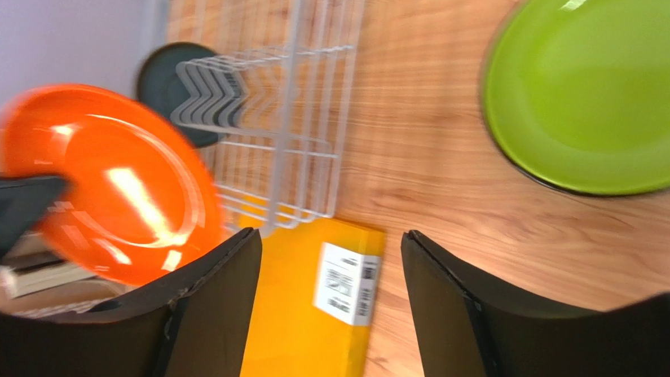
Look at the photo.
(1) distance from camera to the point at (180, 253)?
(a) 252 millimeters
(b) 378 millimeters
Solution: (a) 252 millimeters
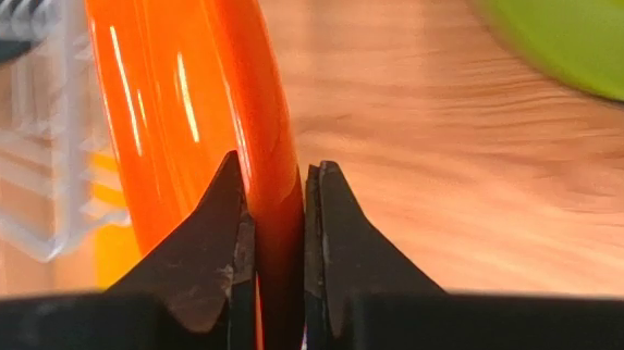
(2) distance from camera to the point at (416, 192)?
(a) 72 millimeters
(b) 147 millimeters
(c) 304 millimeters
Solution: (c) 304 millimeters
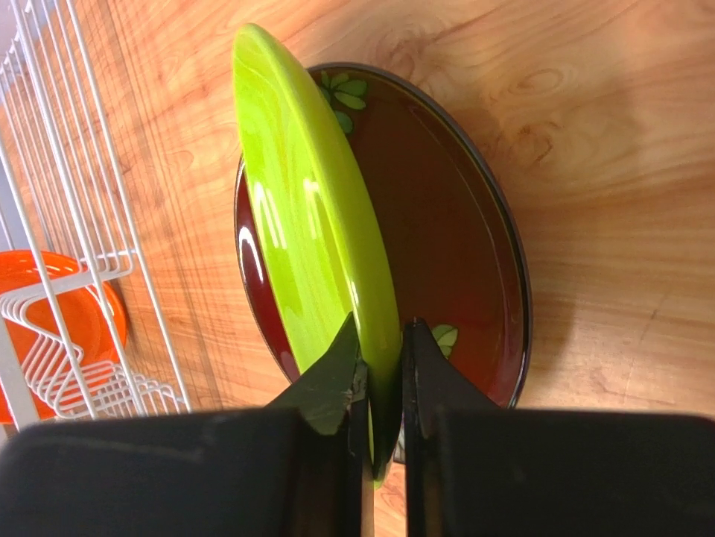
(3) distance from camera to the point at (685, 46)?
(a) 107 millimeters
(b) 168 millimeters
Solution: (a) 107 millimeters
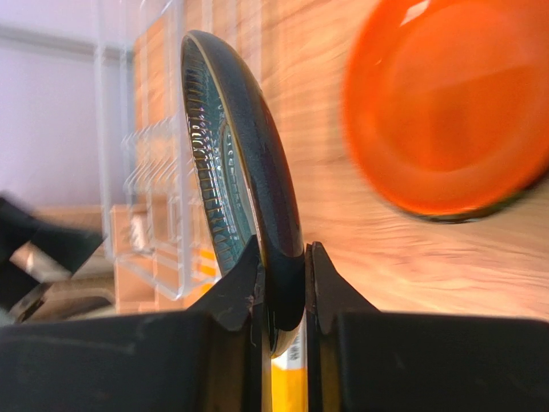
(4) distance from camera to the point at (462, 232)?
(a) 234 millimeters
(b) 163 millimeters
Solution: (a) 234 millimeters
